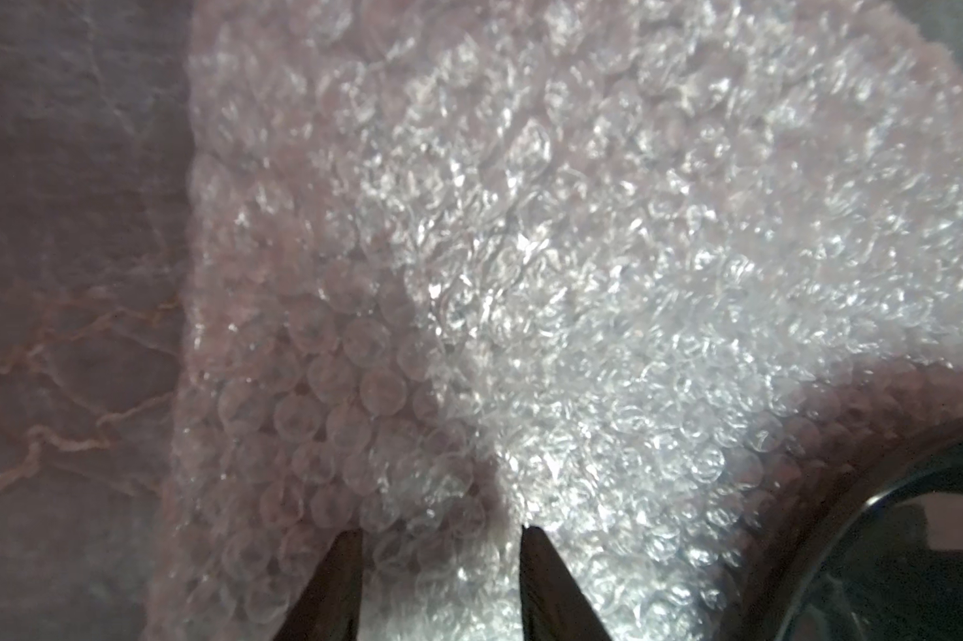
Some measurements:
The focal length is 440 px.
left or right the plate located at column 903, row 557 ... Right
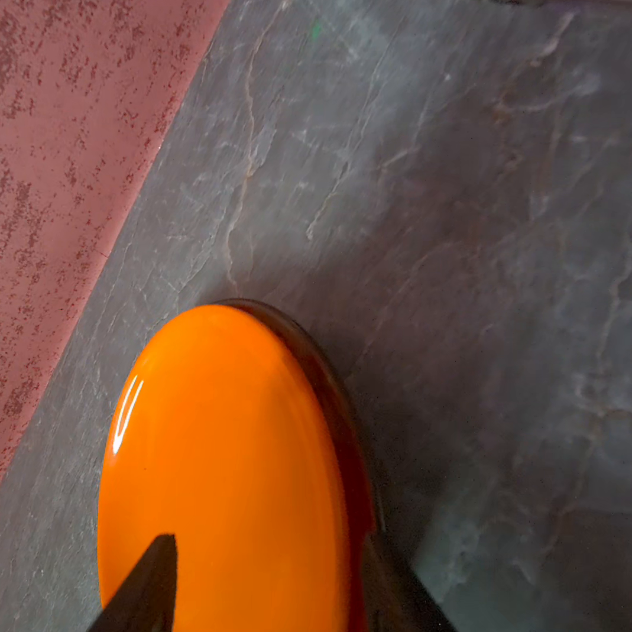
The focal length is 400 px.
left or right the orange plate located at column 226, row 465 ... Left
